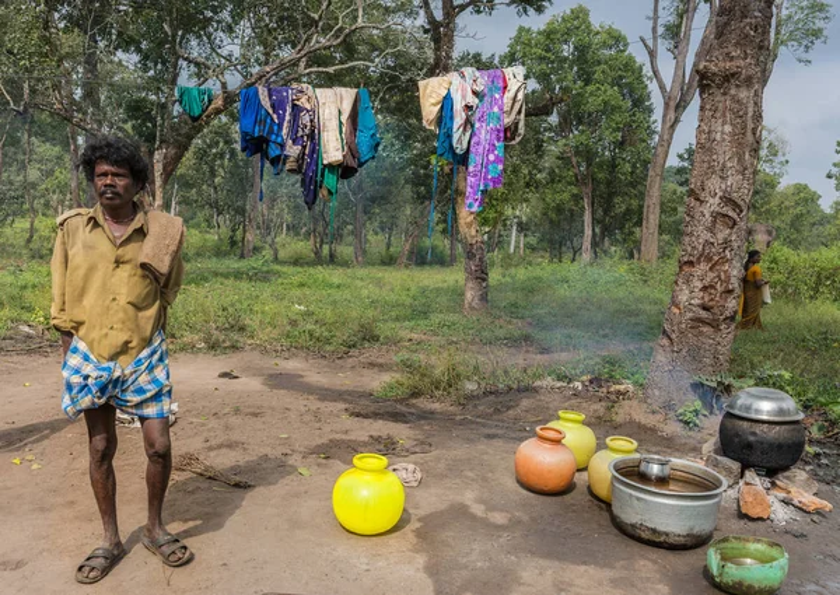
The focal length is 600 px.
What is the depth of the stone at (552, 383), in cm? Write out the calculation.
Edges: (532, 384), (568, 384)
Actual span ≈ 37.7 cm
Span in pixels = 568 - 532 = 36 px
Distance from the camera = focal length * actual span / span in pixels = 600 * 37.7 / 36 = 628.3 cm
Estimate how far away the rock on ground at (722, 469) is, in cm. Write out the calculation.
Edges: (706, 455), (738, 482)
Actual span ≈ 29.2 cm
Span in pixels = sqrt((738 - 706)^2 + (482 - 455)^2) = 42 px
Distance from the camera = focal length * actual span / span in pixels = 600 * 29.2 / 42 = 417.1 cm
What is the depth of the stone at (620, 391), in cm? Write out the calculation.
Edges: (606, 389), (634, 392)
Actual span ≈ 27.9 cm
Span in pixels = sqrt((634 - 606)^2 + (392 - 389)^2) = 28 px
Distance from the camera = focal length * actual span / span in pixels = 600 * 27.9 / 28 = 597.9 cm
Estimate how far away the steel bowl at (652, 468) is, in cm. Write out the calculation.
Edges: (638, 468), (671, 468)
Actual span ≈ 19.8 cm
Span in pixels = 671 - 638 = 33 px
Distance from the camera = focal length * actual span / span in pixels = 600 * 19.8 / 33 = 360.0 cm
